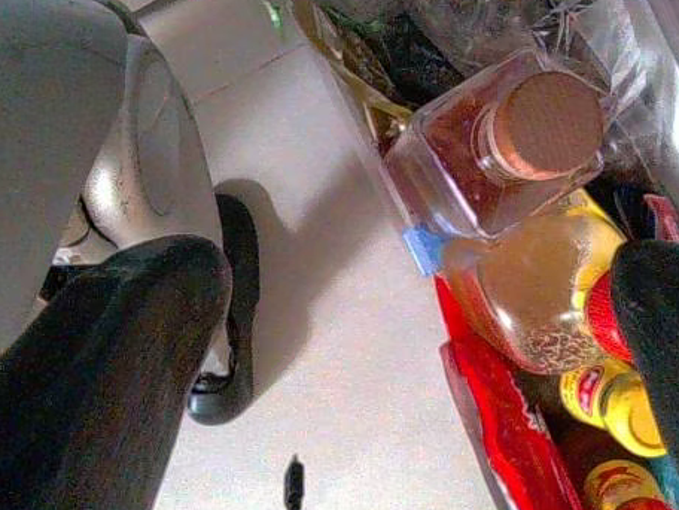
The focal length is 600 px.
<question>Width across the tan lid at [548, 123], please. Tell me briefly.</question>
<answer>35 mm</answer>
<question>What is the depth value of the tan lid at [548, 123]? Tell me briefly.</question>
<answer>Roughly 192 mm.</answer>
